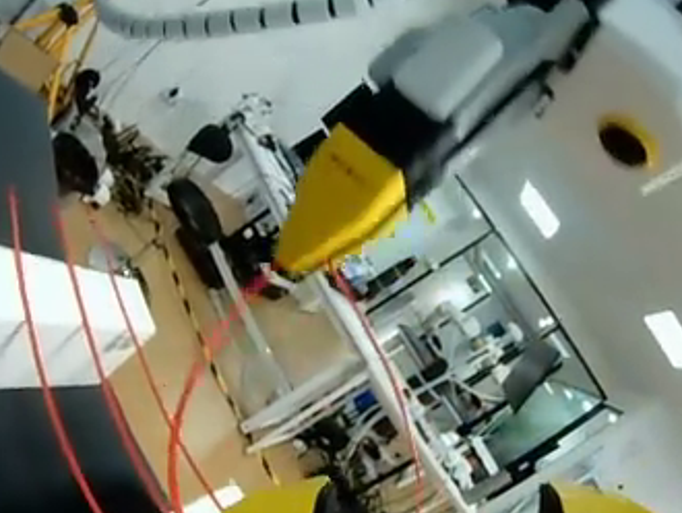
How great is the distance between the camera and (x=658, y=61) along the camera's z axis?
3.96 inches

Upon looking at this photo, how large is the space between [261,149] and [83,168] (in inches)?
39.43

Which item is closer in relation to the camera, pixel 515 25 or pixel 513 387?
pixel 515 25

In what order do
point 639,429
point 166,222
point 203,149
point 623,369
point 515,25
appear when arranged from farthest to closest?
point 623,369, point 639,429, point 166,222, point 203,149, point 515,25

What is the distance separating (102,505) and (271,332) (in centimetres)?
287.4

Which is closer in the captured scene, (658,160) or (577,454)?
(658,160)

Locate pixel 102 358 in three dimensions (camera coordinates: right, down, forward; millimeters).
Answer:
(-237, 90, 371)

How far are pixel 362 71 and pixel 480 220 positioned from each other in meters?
2.661

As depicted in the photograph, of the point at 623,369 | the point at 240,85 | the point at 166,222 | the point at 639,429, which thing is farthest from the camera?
the point at 623,369

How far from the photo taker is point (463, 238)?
519.7 centimetres

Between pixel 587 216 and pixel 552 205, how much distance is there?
68.4 cm

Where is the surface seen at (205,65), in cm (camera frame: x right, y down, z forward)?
(-93.2, -123.5, 256.7)

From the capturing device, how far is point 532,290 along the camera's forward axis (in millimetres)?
4667

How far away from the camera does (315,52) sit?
299.1 cm

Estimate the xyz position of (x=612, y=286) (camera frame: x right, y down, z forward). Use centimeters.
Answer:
(256.1, 25.0, 355.9)

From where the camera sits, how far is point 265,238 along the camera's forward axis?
3.213 m

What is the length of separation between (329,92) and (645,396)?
15.155 ft

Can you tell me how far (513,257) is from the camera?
485.6cm

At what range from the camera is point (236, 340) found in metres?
2.503

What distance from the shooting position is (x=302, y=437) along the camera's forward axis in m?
2.385

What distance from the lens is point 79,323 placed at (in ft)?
1.008

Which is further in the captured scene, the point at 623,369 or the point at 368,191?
the point at 623,369

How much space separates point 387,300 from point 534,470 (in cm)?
307.0
